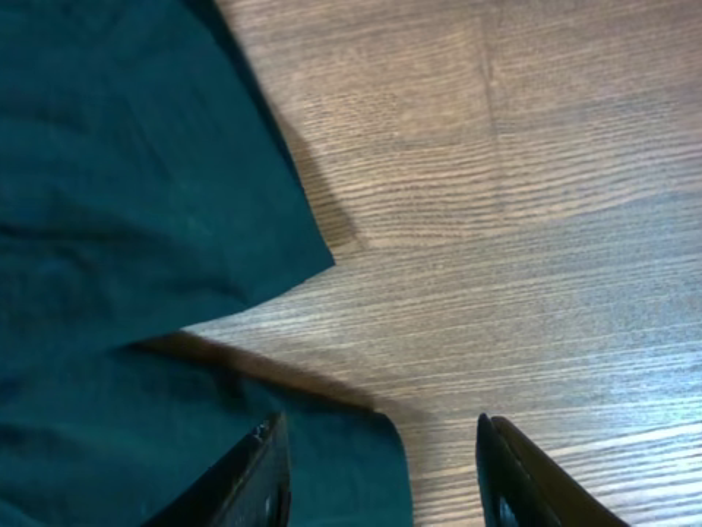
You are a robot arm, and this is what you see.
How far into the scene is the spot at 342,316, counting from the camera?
Approximately 24.5 centimetres

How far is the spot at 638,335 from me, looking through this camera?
Approximately 22.8 centimetres

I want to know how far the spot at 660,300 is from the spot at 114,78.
Approximately 29.3 centimetres

